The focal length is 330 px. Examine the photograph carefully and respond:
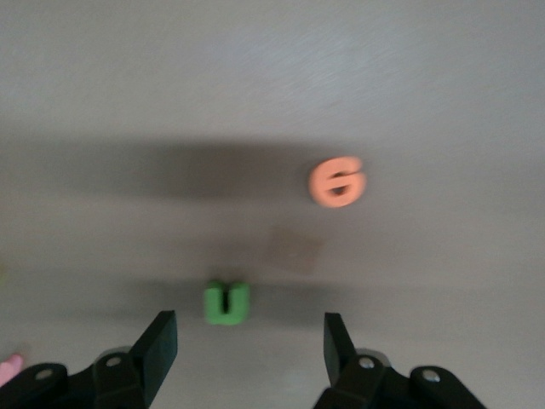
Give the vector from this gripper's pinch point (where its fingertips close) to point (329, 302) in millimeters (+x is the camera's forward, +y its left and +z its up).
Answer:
(31, -43, 2)

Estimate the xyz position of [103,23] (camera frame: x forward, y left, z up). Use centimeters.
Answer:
(15.9, 8.4, 8.9)

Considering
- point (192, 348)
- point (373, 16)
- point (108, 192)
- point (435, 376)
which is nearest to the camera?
point (435, 376)

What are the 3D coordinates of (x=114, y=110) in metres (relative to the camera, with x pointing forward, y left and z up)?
(0.169, 0.083, 0.049)

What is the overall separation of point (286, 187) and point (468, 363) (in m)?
0.160

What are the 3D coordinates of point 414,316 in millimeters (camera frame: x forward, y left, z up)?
(196, -84, -66)

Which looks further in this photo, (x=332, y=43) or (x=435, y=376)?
(x=332, y=43)

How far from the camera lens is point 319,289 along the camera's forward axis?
0.193 metres

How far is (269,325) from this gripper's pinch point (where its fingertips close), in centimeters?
3.9

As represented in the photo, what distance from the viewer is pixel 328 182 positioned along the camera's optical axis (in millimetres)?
169

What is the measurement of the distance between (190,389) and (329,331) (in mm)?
128

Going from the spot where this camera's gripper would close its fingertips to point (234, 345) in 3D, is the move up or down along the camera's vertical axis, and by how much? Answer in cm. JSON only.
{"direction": "down", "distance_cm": 2.7}

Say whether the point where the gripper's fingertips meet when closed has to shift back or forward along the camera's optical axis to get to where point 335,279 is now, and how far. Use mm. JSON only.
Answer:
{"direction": "forward", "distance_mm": 27}

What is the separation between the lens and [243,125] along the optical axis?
0.171m

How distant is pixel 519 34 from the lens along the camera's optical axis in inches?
6.24

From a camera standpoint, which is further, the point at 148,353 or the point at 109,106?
the point at 109,106

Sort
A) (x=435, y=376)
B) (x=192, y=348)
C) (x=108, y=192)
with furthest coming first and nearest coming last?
1. (x=192, y=348)
2. (x=108, y=192)
3. (x=435, y=376)

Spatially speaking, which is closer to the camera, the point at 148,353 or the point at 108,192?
the point at 148,353

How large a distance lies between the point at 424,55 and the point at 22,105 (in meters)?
0.206

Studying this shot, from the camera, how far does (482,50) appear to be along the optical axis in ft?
0.526

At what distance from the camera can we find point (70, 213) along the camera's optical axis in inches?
7.19

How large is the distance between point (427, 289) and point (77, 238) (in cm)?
20.4

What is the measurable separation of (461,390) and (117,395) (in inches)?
3.87

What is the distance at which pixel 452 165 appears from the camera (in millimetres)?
174

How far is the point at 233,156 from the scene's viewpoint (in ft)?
0.572

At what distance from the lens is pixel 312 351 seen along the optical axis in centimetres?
20.3

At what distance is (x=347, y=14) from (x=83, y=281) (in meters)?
0.205
